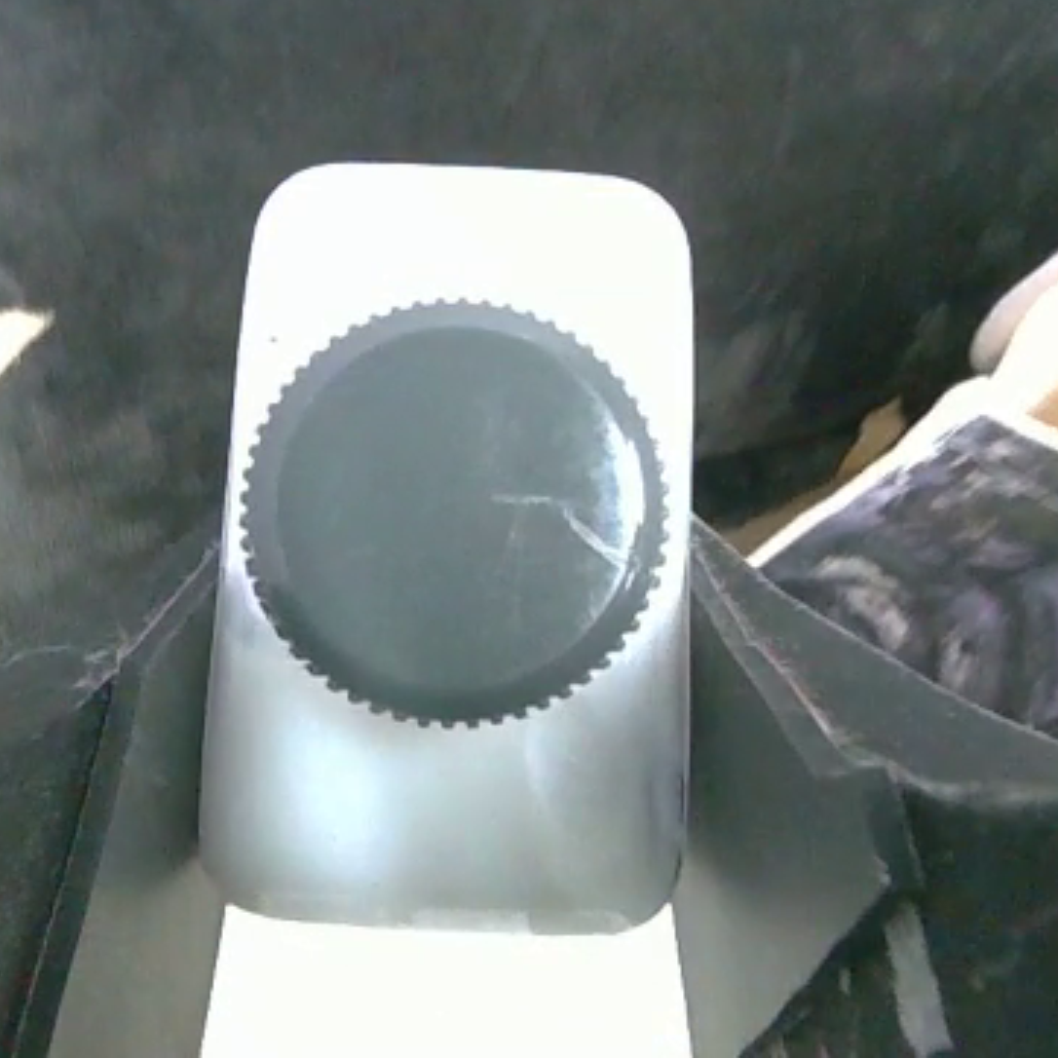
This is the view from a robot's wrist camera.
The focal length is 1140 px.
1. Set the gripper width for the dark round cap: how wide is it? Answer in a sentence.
My estimate is 0.035 meters.
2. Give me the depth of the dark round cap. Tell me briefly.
About 0.091 meters.
